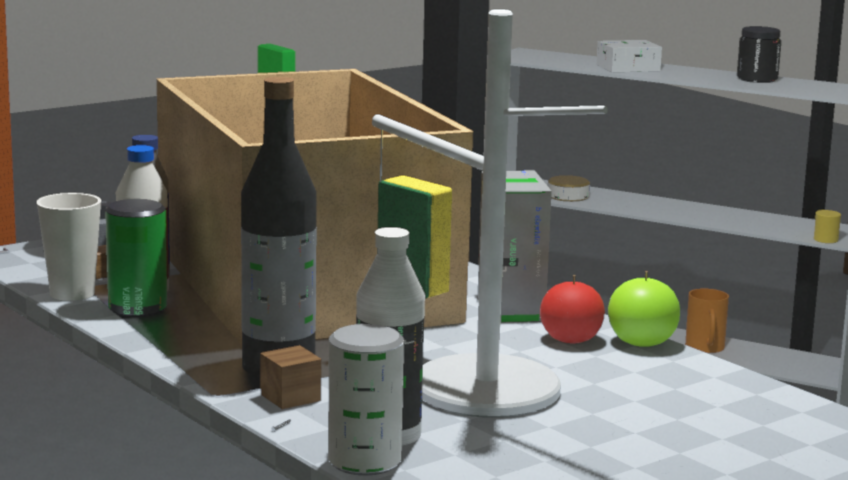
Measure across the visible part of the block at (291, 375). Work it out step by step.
True span ≈ 6.1 cm
Opposite edges: (291, 347), (291, 406)
Span in the image = 406 - 347 = 59 px
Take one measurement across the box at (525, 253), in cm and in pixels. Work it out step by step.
True span ≈ 17.2 cm
Opposite edges: (523, 321), (529, 171)
Span in the image = √((529 - 523)² + (321 - 171)²) = 150 px
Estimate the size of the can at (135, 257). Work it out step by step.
True span ≈ 13.1 cm
Opposite edges: (135, 199), (137, 316)
Span in the image = √((137 - 135)² + (316 - 199)²) = 117 px
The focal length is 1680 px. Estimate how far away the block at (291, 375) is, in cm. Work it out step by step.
Depth = focal length · true span / span in the image = 1680 · 6.1 / 59 = 173.7 cm
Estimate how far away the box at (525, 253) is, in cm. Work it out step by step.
Depth = focal length · true span / span in the image = 1680 · 17.2 / 150 = 192.6 cm
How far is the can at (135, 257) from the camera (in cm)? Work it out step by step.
Depth = focal length · true span / span in the image = 1680 · 13.1 / 117 = 188.1 cm
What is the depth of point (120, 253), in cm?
185.6
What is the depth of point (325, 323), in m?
1.824
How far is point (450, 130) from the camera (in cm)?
186.3
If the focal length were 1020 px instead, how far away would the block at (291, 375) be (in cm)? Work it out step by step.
Depth = focal length · true span / span in the image = 1020 · 6.1 / 59 = 105.5 cm
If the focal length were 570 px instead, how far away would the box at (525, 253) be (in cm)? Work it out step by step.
Depth = focal length · true span / span in the image = 570 · 17.2 / 150 = 65.4 cm
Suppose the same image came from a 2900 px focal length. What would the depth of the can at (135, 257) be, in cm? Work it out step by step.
Depth = focal length · true span / span in the image = 2900 · 13.1 / 117 = 324.7 cm
